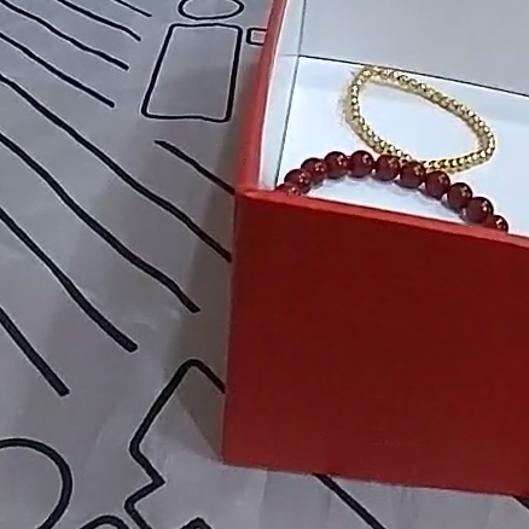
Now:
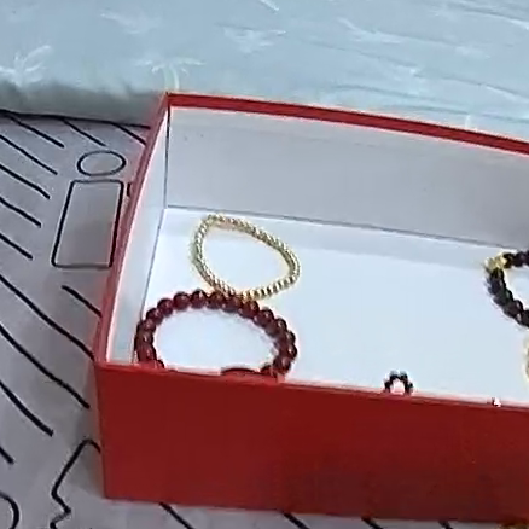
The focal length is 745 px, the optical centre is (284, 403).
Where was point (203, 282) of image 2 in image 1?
[365, 144]
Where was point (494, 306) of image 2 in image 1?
out of view
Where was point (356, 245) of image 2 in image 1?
out of view
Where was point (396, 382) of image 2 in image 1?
out of view
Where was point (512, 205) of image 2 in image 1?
out of view
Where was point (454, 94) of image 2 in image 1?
out of view
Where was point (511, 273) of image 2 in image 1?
out of view
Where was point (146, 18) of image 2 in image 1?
out of view
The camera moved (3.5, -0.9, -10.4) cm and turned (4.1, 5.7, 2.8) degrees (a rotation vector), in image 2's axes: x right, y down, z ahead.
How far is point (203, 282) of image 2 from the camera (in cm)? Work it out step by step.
Same point in image 1: (365, 144)
Lens distortion: too large to triangulate
Depth by eye ≈ 33.0 cm
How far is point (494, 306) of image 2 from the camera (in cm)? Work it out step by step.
Same point in image 1: out of view, so can't triangulate
Depth by eye ≈ 35.1 cm
